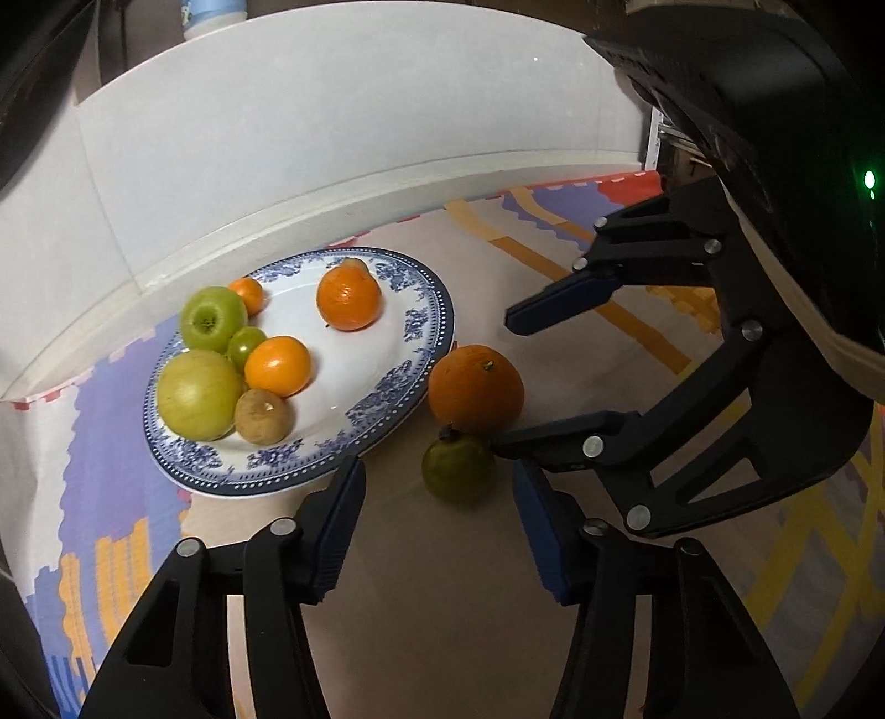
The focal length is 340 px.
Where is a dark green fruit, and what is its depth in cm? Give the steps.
Position in the image: (459, 463)
Edge pixels: (446, 501), (472, 436)
Size in pixels = sqrt((472 - 446)^2 + (501 - 436)^2) = 70 px
Physical size: about 2.7 cm
Distance from the camera = focal length * physical size / size in pixels = 340 * 2.7 / 70 = 13.1 cm
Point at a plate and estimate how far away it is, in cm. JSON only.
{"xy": [370, 375], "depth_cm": 17.9}
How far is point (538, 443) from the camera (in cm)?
11.5
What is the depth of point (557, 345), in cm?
19.2
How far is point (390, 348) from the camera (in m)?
0.19
